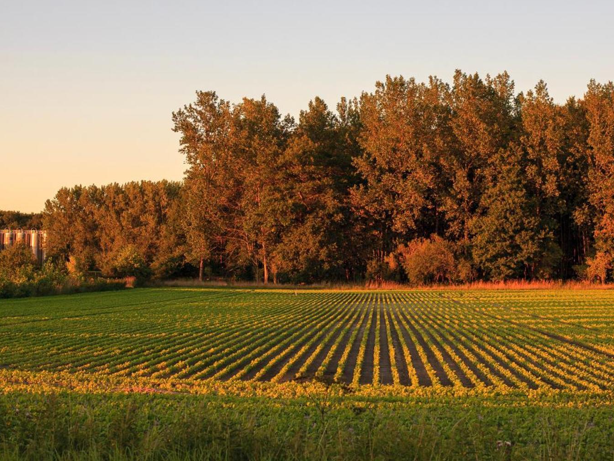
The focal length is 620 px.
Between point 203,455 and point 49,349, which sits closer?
point 203,455

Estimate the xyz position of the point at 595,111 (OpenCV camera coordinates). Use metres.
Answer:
(27.21, -11.20, 57.05)

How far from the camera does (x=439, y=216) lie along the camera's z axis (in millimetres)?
65524

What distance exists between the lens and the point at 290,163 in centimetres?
6641

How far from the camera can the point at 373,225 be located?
67310 mm

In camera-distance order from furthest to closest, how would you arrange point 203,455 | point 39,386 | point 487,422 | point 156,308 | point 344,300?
point 344,300 > point 156,308 > point 39,386 > point 487,422 > point 203,455

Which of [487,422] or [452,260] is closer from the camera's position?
[487,422]

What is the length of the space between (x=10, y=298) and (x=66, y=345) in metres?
30.4

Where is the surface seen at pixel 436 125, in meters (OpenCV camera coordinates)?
(13.75, -11.15, 64.74)

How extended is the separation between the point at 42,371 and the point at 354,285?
51.1m

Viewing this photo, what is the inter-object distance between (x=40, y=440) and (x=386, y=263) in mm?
57957

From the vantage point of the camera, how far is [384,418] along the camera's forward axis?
28.4 feet

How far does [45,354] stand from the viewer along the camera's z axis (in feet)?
59.3

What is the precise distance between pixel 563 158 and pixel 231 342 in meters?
49.2

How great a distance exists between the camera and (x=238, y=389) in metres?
12.3

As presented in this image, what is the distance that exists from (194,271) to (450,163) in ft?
113

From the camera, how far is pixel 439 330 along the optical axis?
2422 cm

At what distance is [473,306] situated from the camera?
36.6 meters

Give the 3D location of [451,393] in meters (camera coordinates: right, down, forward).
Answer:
(2.81, 3.17, 11.95)

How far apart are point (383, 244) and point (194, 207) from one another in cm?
2146

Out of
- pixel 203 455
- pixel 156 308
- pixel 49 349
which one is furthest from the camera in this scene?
pixel 156 308

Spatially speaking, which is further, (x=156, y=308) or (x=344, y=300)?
(x=344, y=300)

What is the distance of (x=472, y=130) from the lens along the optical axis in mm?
61793
